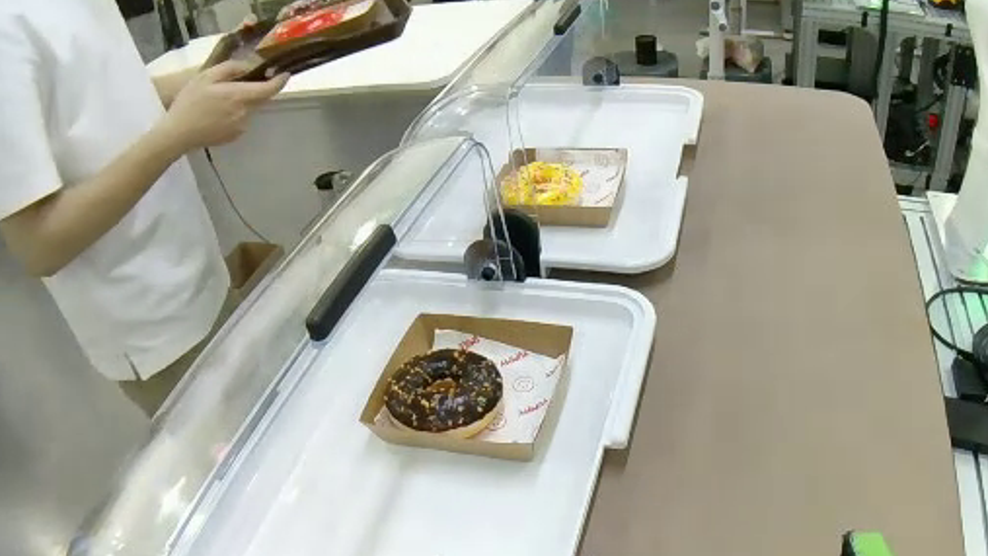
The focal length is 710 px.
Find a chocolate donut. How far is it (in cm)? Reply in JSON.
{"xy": [451, 389], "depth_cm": 54.3}
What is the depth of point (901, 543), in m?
0.451
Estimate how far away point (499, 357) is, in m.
0.583
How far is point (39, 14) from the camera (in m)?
0.472
